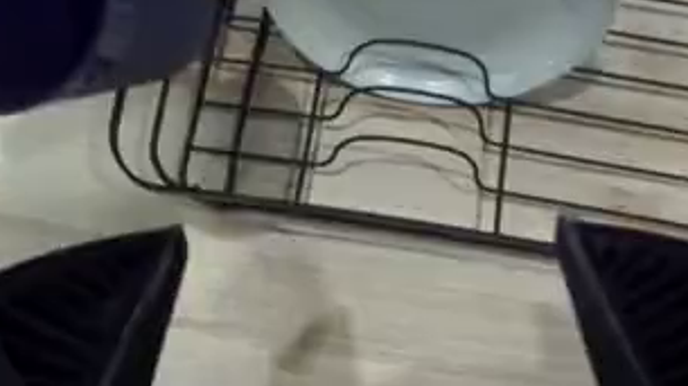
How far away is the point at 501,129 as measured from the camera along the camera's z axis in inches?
18.72

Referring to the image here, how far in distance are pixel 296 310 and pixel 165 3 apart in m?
0.231

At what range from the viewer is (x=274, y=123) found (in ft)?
1.553

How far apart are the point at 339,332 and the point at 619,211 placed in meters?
0.171

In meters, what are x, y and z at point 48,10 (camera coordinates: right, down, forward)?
(-0.089, -0.055, 0.248)

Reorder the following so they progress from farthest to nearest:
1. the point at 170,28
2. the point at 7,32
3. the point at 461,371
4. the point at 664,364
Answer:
the point at 461,371
the point at 170,28
the point at 7,32
the point at 664,364

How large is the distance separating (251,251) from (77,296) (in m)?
0.300

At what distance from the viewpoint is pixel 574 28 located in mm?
418

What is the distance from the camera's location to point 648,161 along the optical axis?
47.0 centimetres

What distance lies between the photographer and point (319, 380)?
44.1 cm

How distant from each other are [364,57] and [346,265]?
0.116 meters

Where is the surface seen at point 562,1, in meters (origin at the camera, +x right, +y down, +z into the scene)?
(0.110, -0.097, 0.412)

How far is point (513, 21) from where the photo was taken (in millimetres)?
428

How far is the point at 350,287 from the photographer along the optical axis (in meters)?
0.452

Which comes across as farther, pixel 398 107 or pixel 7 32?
pixel 398 107

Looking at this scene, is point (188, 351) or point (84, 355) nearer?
point (84, 355)

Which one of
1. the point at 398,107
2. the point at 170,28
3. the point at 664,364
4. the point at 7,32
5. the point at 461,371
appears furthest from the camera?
the point at 398,107

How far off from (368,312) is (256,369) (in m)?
0.067

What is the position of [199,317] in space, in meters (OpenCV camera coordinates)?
(-0.077, 0.067, 0.447)

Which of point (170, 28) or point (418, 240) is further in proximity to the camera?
point (418, 240)

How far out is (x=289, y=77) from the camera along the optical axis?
48.0 centimetres

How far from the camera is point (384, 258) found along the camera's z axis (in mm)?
456

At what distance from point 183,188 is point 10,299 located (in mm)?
294
